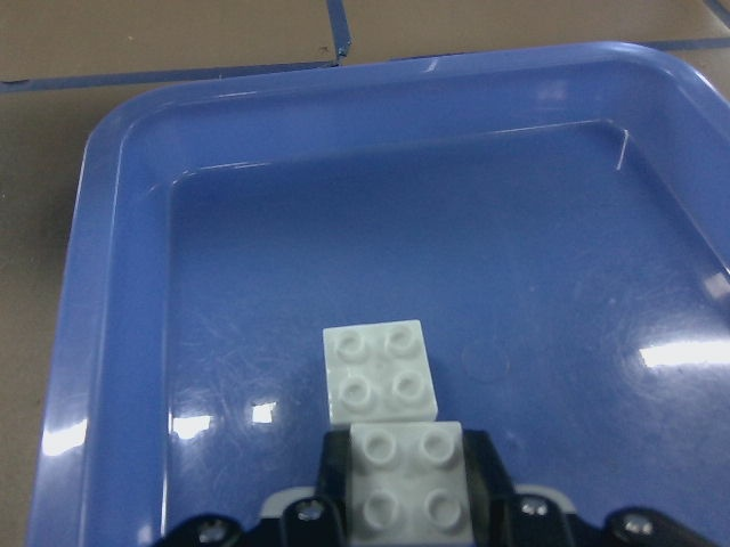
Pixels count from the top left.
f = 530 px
**how far is the point at column 692, row 496 from the point at column 366, row 279 in real life
Tell me briefly.**
Roughly 12.7 cm.

**Camera-wise, the point at column 703, row 438 or the point at column 372, row 516, which is closer? Tell me briefly.**
Going with the point at column 372, row 516.

**As seen in the photo, which lies farther from the camera: the point at column 692, row 496 or the point at column 355, row 148? Tell me briefly.**
The point at column 355, row 148, by depth.

**Depth reading at the point at column 351, row 347? Tell me briefly.**
Around 16.7 cm.

**Not the pixel distance, the real one: how far is the point at column 703, row 438 from the point at column 351, row 347? Tell me briefly.**
Approximately 11.8 cm.

**Tell me which of the point at column 366, row 279 and the point at column 708, row 527 is more distant from the lens. Tell me briefly.**
The point at column 366, row 279, by depth.

**I need the actual distance from the point at column 708, row 527 to the point at column 355, row 148, not the on-screen one. Tell me briefly.**
Roughly 19.4 cm in a straight line.

